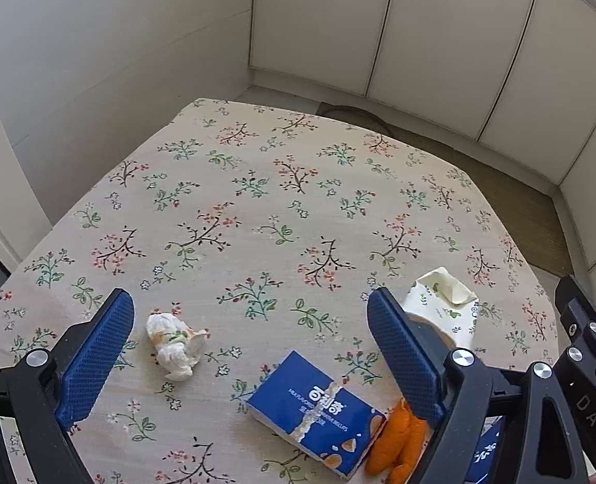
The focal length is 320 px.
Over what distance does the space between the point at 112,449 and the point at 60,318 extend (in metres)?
0.12

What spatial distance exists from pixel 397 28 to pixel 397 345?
35.79 inches

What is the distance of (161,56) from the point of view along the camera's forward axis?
0.51 metres

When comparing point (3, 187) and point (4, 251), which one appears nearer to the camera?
point (3, 187)

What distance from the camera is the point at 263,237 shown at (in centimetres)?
31.4

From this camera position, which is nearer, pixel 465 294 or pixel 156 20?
pixel 465 294

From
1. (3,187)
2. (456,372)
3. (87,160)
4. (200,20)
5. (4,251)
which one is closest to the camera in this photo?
(456,372)

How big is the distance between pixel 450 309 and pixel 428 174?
21.4 centimetres

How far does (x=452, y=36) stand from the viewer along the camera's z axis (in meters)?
0.68

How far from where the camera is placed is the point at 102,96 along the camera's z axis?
41.3cm

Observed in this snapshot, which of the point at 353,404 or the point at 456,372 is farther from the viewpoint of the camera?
the point at 353,404

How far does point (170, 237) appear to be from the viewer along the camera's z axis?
29.7 centimetres

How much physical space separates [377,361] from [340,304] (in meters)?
0.06

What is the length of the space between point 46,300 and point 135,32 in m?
0.47

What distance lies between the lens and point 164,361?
207 millimetres

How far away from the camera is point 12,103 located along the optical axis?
25.1cm

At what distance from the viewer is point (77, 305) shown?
0.23 m

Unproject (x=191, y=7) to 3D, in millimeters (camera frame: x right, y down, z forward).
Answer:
(-214, -503, 522)

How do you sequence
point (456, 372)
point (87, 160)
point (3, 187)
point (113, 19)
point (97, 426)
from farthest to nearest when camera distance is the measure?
point (87, 160), point (113, 19), point (3, 187), point (97, 426), point (456, 372)

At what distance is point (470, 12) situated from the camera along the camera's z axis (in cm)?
60.0

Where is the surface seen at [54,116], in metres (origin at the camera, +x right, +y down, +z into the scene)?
(-0.347, -0.176, 0.333)

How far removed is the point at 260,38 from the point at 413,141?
59.1cm

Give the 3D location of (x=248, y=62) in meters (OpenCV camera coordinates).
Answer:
(-0.151, -0.594, 0.931)
